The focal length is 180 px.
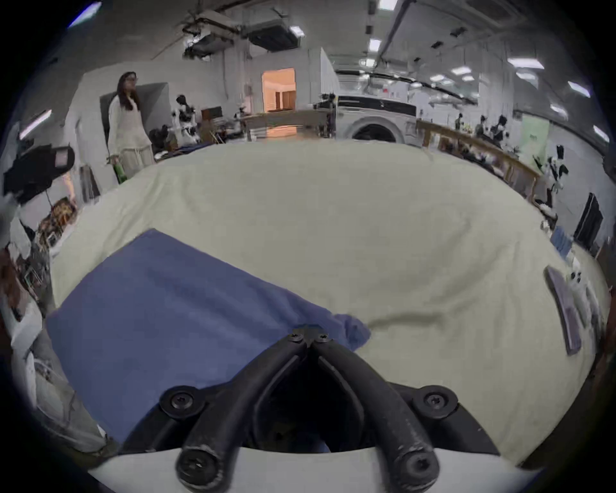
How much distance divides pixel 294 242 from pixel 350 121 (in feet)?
4.245

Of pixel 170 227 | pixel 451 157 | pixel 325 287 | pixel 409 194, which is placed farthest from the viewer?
pixel 451 157

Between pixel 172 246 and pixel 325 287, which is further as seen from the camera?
pixel 172 246

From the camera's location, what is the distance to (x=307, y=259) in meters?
0.167

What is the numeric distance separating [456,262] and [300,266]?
0.547ft

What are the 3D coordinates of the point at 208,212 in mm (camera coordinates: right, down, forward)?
(-149, -51, 243)

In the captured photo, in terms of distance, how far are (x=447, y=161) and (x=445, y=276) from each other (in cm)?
67.4

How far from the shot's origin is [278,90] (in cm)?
487.0

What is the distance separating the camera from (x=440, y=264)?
0.503ft

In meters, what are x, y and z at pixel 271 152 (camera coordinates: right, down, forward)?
(-0.115, -0.293, 0.515)

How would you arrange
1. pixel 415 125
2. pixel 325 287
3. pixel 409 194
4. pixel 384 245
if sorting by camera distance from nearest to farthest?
pixel 325 287, pixel 384 245, pixel 409 194, pixel 415 125

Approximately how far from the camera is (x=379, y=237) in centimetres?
18.7

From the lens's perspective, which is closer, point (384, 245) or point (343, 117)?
point (384, 245)

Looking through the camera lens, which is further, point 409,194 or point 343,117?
point 343,117

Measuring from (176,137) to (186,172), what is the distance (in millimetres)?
4916

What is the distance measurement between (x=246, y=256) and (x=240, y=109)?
13.504 ft

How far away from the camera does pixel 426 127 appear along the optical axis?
960 millimetres

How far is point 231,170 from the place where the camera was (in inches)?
15.49

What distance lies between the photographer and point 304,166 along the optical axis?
1.232 ft

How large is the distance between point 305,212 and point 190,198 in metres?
0.233

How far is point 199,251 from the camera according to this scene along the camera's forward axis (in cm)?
17.8

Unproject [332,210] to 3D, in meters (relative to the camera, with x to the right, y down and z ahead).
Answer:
(0.032, -0.047, 0.230)

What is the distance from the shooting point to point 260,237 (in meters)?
0.193
